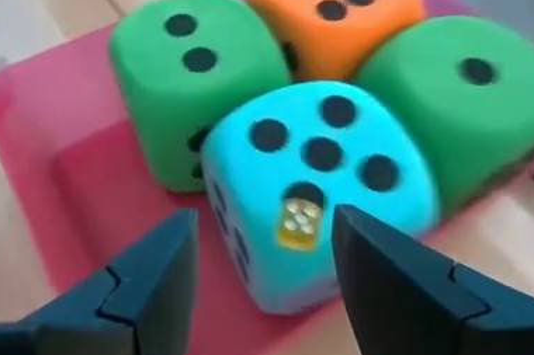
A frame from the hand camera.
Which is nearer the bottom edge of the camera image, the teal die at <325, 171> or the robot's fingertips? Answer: the robot's fingertips
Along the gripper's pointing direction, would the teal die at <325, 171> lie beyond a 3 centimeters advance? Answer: yes
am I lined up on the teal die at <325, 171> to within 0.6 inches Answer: no
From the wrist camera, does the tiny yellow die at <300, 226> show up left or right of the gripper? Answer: right
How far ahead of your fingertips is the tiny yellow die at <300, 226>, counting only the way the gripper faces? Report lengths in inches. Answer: 2.1
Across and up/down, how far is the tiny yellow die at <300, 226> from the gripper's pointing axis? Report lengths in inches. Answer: 0.6 to the right / 1.1 down
